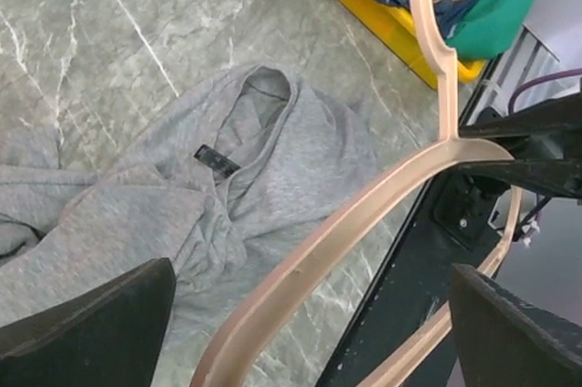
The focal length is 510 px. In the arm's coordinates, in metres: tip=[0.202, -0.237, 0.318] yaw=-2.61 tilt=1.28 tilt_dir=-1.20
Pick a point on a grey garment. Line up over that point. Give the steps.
Grey garment: pixel (22, 233)
Spot straight below the gripper: (278, 290)
Error right in the image ≈ -0.101 m
Error up in the image ≈ 0.069 m
Image right, in the arm's axes = (cos(yaw), sin(yaw)) = (cos(-2.61), sin(-2.61)) = (-0.862, -0.507)
Image up, in the arm's axes = (-sin(yaw), cos(yaw)) = (0.507, -0.862)
Move = error right × image right + error up × image up = -0.101 × (-0.862, -0.507) + 0.069 × (0.507, -0.862) = (0.122, -0.008) m
Goal = tip + move = (0.202, -0.237) + (0.122, -0.008) = (0.324, -0.245) m
Distance to move = √(0.122² + (-0.008)²) = 0.122 m
Already lined up (within 0.02 m)? 0.122 ≥ 0.02, so no
